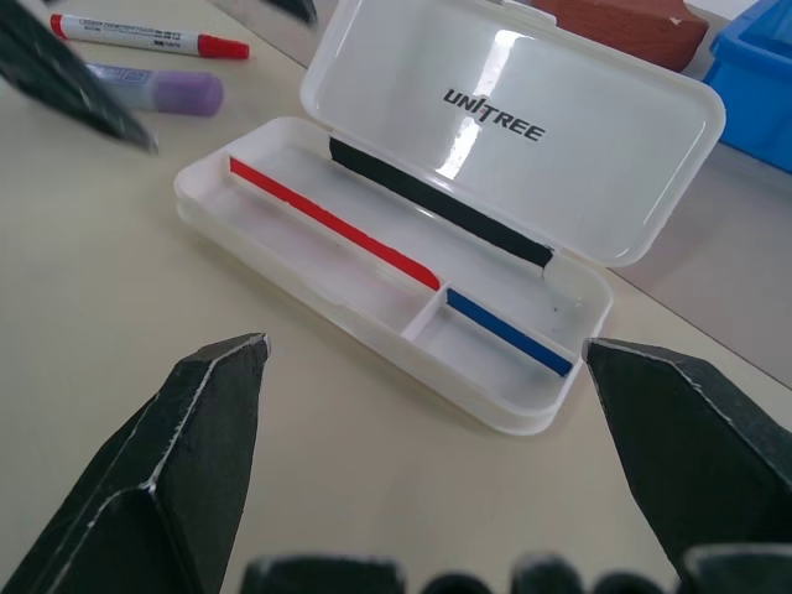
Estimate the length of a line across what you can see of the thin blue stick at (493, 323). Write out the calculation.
True size ≈ 5.9 cm
Edges: (447, 295), (567, 370)
Size in pixels = √((567 − 447)² + (370 − 295)²) = 142 px
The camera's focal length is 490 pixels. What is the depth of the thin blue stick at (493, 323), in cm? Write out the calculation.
Distance = focal length × true size / size in pixels = 490 × 5.9 / 142 = 20.4 cm
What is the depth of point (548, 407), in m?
0.185
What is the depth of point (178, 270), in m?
0.212
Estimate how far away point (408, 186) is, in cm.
25.6
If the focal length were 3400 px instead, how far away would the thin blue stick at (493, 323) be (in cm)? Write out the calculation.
Distance = focal length × true size / size in pixels = 3400 × 5.9 / 142 = 141.3 cm
